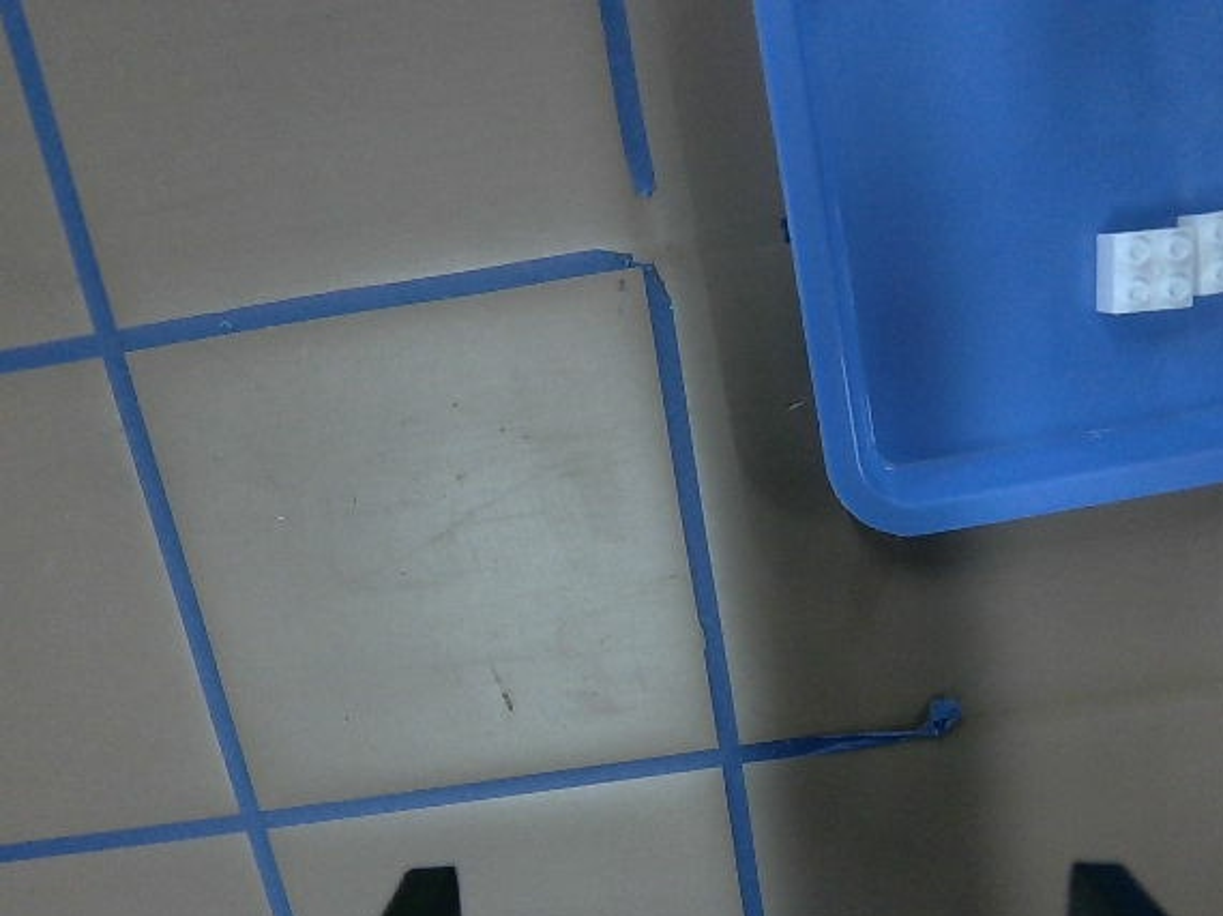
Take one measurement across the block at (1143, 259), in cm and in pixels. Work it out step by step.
Real size ~ 3.1 cm
Edge pixels: (1141, 233), (1148, 309)
Apparent size = sqrt((1148 - 1141)**2 + (309 - 233)**2) = 76 px
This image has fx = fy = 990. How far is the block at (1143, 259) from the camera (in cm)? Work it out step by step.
Depth = focal length * real size / apparent size = 990 * 3.1 / 76 = 40.4 cm
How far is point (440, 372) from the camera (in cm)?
43.5
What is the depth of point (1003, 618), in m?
0.46
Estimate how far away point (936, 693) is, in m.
0.47
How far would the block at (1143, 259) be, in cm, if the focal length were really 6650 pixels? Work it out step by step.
Depth = focal length * real size / apparent size = 6650 * 3.1 / 76 = 271.2 cm
